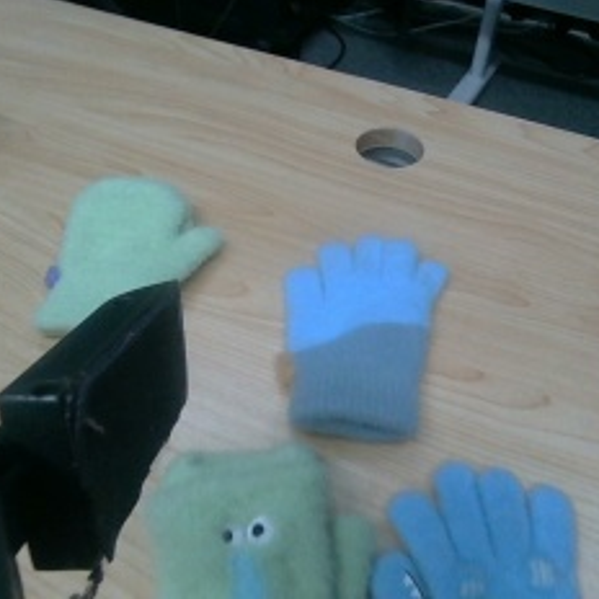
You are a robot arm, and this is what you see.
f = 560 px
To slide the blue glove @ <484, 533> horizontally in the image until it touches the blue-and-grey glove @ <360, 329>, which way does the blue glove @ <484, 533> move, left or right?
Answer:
left
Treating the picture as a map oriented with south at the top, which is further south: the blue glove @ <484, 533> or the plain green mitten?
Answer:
the plain green mitten
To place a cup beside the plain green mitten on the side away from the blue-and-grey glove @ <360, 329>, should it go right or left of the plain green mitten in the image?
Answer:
left
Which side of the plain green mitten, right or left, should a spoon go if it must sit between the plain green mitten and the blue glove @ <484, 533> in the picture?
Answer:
right
